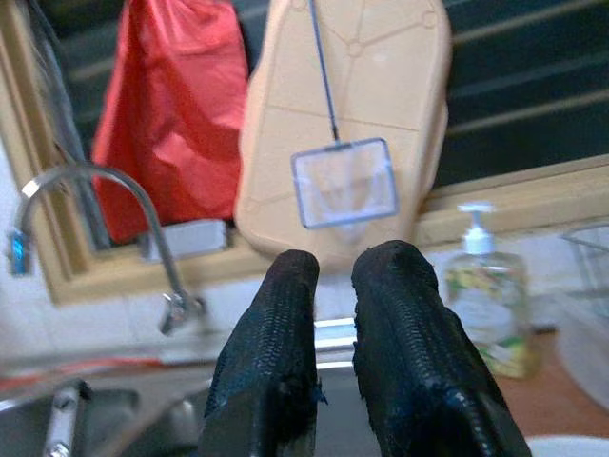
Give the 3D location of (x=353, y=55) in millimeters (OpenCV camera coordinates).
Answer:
(71, -232, 520)

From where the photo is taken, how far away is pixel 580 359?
36.3cm

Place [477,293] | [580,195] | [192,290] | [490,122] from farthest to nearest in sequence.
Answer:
[192,290]
[490,122]
[580,195]
[477,293]

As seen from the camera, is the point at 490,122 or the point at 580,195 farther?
the point at 490,122

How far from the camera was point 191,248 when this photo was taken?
654mm

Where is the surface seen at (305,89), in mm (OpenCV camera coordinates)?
(6, -192, 537)

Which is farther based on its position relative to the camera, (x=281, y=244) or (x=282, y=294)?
(x=281, y=244)

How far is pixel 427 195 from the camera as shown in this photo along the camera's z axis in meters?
0.56

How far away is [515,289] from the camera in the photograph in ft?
1.24

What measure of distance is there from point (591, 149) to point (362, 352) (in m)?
0.61

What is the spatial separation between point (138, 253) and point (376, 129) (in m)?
0.48

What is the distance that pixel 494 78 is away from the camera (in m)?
0.54

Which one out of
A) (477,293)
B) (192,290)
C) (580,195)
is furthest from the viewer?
(192,290)

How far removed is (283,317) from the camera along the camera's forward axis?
69 mm

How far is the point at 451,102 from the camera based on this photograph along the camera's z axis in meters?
0.56

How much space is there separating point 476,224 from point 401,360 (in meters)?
0.38

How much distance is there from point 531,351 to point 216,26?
2.035ft

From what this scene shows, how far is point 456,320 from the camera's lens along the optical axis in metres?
0.07

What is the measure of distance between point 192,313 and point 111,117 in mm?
337

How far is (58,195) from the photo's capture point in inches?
27.15

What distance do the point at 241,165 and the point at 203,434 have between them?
0.57 metres

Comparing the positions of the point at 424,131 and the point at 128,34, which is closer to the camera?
the point at 424,131

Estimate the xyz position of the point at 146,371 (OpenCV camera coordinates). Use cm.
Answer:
(-24.9, 23.4, 60.7)
